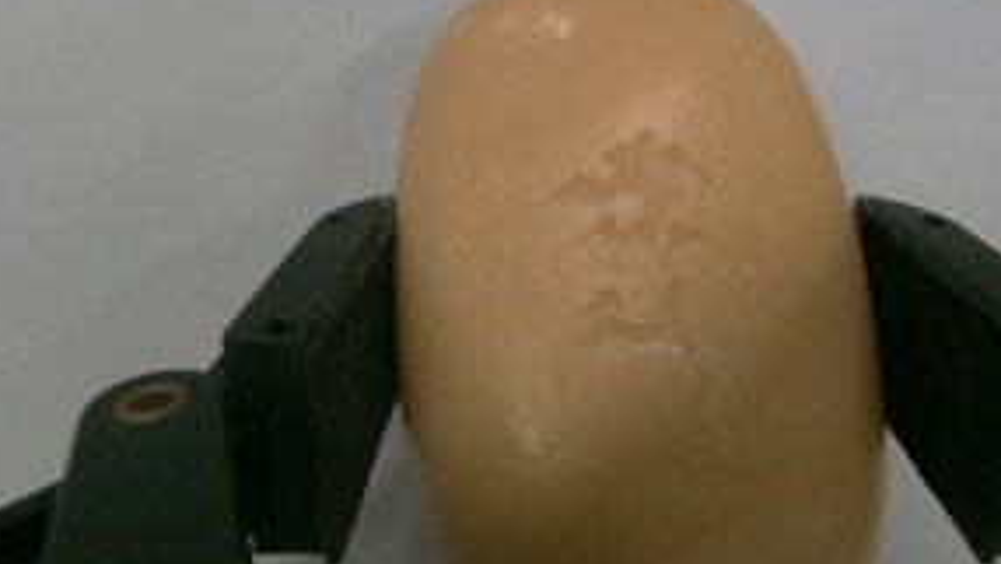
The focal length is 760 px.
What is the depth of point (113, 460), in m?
0.059
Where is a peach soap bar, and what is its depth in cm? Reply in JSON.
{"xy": [635, 331], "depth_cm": 7.8}
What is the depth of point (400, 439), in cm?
9.7
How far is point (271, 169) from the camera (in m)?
0.129
